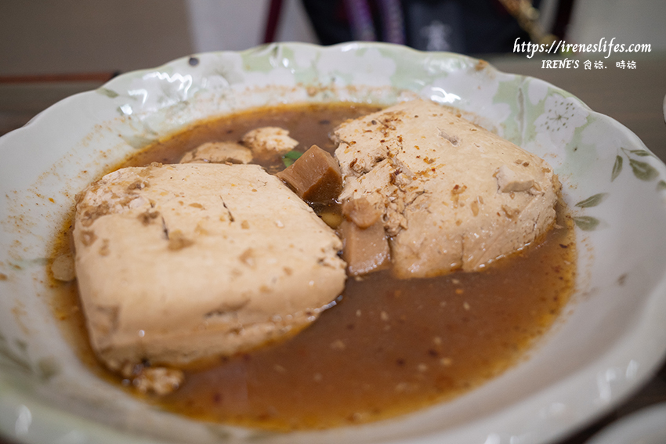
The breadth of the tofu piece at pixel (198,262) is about 0.075 m.
